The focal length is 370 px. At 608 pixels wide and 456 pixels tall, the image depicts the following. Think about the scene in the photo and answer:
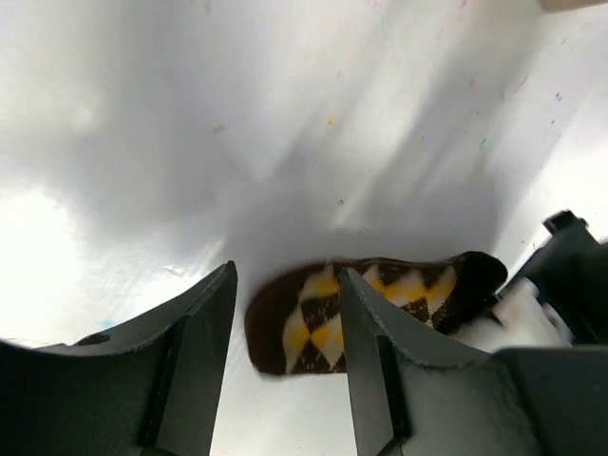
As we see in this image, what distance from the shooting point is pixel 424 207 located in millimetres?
227

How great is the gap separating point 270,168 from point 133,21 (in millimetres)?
80

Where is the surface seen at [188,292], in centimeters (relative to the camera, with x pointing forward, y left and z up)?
(10.9, 3.4, -1.8)

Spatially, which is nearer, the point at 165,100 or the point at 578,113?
the point at 165,100

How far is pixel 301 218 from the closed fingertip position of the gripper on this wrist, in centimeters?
5.2

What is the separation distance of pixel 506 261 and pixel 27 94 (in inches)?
11.79

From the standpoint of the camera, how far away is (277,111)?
0.171 m

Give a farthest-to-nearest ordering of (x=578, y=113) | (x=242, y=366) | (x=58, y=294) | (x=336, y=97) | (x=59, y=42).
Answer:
1. (x=578, y=113)
2. (x=242, y=366)
3. (x=336, y=97)
4. (x=58, y=294)
5. (x=59, y=42)

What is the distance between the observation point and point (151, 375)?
2.60 inches

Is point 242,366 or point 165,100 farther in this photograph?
point 242,366

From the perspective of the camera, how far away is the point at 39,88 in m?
0.133

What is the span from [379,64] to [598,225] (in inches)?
10.23

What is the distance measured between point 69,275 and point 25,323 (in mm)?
27

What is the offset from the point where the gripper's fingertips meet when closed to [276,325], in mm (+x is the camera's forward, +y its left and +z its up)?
(57, 8, -35)

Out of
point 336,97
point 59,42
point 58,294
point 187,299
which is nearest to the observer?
point 187,299

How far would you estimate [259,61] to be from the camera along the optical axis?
161mm

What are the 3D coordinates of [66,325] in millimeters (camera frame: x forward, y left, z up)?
(163, 105, -42)

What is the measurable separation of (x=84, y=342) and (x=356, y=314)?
2.65 inches

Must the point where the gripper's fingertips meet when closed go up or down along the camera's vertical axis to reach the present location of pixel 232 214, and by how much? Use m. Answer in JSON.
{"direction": "up", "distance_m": 0.025}

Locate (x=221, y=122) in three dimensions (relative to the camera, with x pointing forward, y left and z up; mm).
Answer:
(163, 35, 48)

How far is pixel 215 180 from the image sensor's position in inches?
6.68

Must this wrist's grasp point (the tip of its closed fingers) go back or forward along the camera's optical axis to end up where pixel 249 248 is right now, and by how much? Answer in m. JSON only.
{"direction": "forward", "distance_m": 0.039}

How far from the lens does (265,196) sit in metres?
0.182

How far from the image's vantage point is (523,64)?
0.728 ft

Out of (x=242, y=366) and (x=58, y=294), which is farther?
(x=242, y=366)

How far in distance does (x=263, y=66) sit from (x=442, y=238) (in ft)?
0.507

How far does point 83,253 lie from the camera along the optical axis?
157 mm
